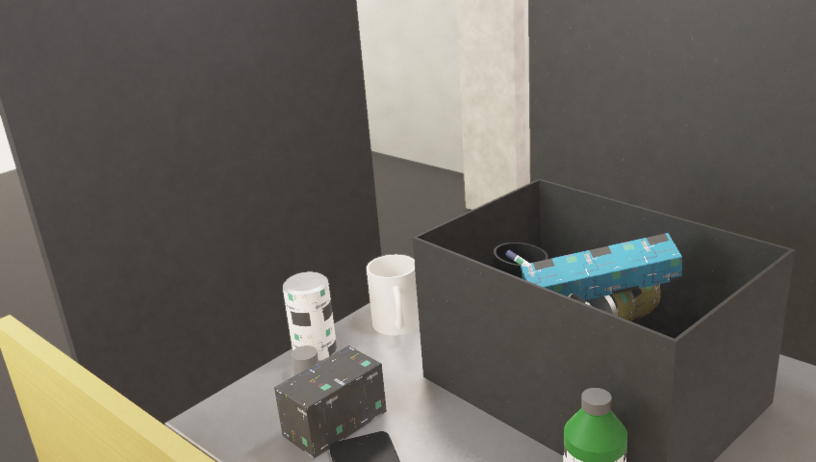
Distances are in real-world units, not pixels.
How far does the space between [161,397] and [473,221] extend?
0.626 m

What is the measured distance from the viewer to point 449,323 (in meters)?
1.048

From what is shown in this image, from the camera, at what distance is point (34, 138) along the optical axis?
1.086 metres

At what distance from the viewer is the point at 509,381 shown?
99.6 centimetres

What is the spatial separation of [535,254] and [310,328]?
1.126 ft

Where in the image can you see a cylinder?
[303,358]

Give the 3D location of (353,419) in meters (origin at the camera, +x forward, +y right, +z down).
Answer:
(1.029, -0.070, 0.242)

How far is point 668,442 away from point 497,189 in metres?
2.938

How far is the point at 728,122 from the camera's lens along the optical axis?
1.314m

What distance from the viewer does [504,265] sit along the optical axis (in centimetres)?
102.6

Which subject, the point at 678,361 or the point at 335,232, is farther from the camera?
the point at 335,232

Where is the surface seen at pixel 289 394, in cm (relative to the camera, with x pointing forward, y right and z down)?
(99.2, -14.7, 20.2)

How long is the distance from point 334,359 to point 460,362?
6.55 inches

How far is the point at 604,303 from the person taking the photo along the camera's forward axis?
996 millimetres

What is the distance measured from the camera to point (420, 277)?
1.061 m

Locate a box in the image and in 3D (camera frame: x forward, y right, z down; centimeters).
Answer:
(609, 269), at (96.7, 24.3, 4.6)

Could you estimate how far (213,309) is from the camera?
1.380 meters

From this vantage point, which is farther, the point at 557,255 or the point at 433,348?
the point at 557,255

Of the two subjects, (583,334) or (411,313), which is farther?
(411,313)
